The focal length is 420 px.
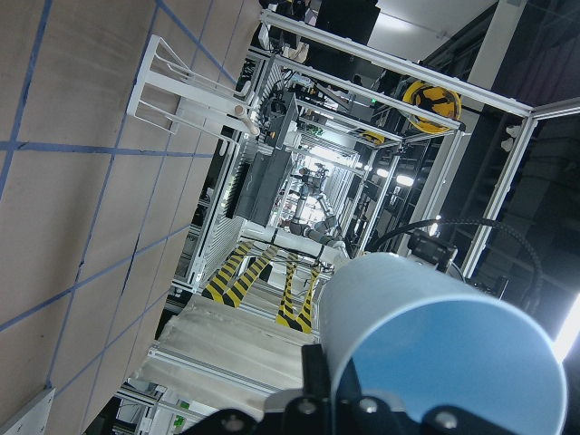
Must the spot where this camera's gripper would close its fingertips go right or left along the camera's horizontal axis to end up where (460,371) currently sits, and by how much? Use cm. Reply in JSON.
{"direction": "right", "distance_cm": 6.2}

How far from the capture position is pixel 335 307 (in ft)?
0.536

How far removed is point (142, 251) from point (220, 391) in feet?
5.019

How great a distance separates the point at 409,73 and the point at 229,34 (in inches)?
23.42

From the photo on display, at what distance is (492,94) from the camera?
131.2cm

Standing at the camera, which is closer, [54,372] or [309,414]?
[309,414]

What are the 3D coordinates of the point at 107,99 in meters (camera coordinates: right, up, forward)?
(-0.261, 0.170, 0.593)

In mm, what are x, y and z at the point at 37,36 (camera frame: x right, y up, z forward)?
(-254, 182, 416)

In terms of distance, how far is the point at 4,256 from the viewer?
0.489m

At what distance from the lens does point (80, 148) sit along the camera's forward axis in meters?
0.566

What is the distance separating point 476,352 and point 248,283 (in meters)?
2.211

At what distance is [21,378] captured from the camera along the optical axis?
2.066 feet

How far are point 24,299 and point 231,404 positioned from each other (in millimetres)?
1929

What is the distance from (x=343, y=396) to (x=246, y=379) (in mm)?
1534

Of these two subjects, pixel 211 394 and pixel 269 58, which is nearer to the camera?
pixel 269 58

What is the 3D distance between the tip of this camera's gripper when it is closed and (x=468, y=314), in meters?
0.068

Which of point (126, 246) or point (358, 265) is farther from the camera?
point (126, 246)

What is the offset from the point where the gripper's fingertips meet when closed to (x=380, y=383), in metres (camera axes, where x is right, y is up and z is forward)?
(0.030, -0.021, 0.041)

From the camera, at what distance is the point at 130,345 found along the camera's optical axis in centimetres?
119.6

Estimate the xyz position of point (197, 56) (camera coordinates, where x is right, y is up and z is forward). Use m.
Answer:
(-0.201, 0.343, 0.886)

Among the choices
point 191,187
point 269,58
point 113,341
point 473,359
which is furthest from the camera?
point 269,58

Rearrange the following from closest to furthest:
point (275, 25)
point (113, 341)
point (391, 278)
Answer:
point (391, 278), point (113, 341), point (275, 25)

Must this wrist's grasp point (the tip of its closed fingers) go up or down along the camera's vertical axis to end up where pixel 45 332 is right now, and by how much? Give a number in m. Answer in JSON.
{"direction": "down", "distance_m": 0.119}

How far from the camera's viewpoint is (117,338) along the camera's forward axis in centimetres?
104.5

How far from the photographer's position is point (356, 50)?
1.333m

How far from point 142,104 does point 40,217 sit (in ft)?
0.877

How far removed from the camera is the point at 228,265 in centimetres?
254.2
